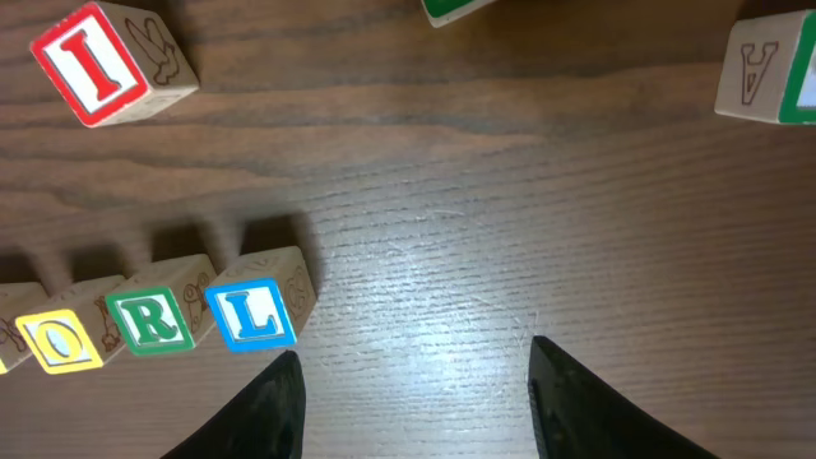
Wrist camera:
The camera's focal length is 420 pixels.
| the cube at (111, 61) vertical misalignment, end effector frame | 6 centimetres up |
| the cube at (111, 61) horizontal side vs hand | Left |
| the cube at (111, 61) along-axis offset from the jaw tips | 7 centimetres |
